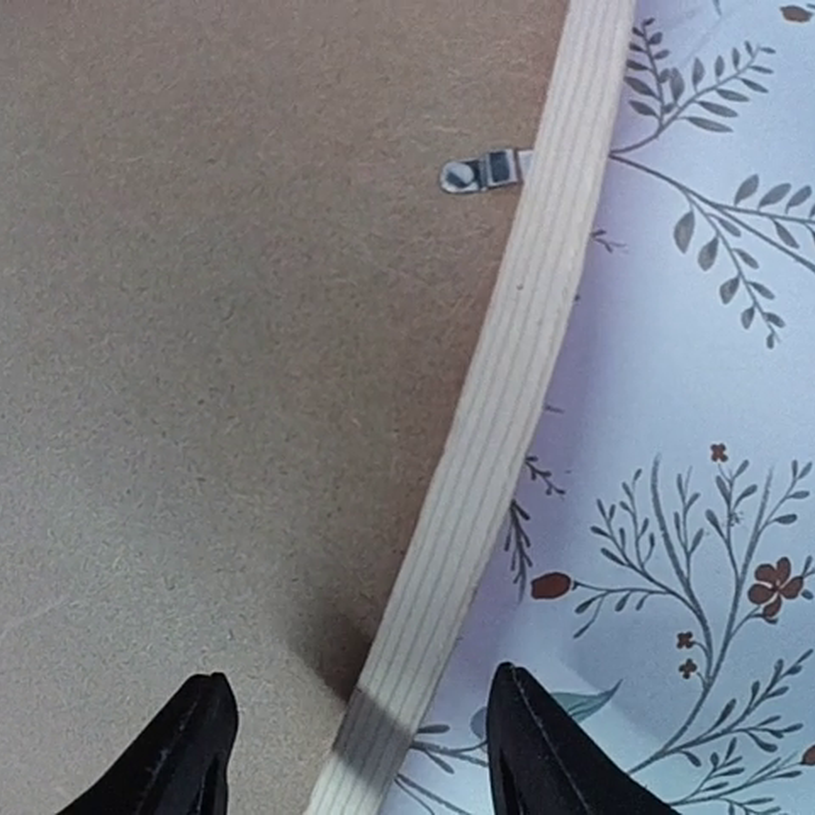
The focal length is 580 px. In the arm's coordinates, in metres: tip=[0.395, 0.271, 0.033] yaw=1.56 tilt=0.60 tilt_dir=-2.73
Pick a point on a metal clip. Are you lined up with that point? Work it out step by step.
Metal clip: at (503, 168)
Going straight down, the gripper lands at: (371, 680)
Gap right in the picture ≈ 0.031 m
Gap up in the picture ≈ 0.105 m
Picture right, in the arm's axes = (cos(yaw), sin(yaw)) = (cos(1.56), sin(1.56)) = (0.011, 1.000)
Picture up, in the arm's axes = (-sin(yaw), cos(yaw)) = (-1.000, 0.011)
Move = gap right × picture right + gap up × picture up = 0.031 × (0.011, 1.000) + 0.105 × (-1.000, 0.011) = (-0.105, 0.032) m
New position = tip + move = (0.395, 0.271) + (-0.105, 0.032) = (0.290, 0.303) m
Length of the move = √((-0.105)² + 0.032²) = 0.110 m
Lined up (within 0.02 m)? 0.110 ≥ 0.02, so no
